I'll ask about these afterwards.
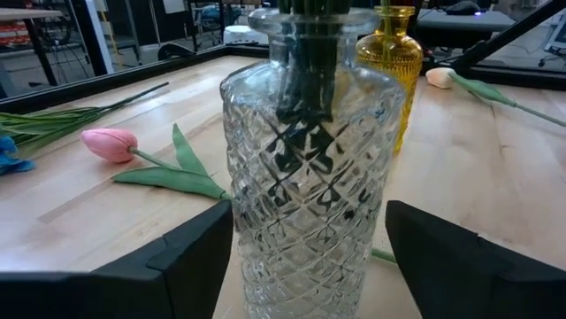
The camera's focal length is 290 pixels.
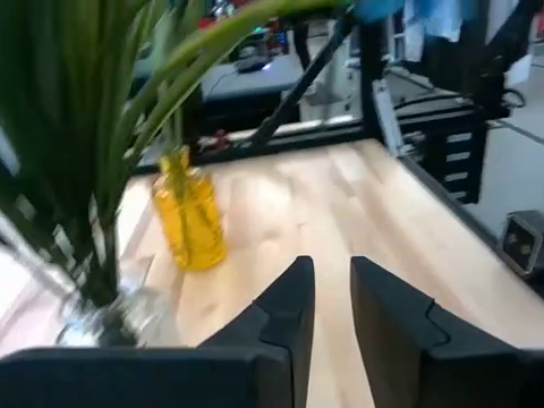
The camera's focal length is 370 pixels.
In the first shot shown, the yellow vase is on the right.
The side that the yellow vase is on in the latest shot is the left.
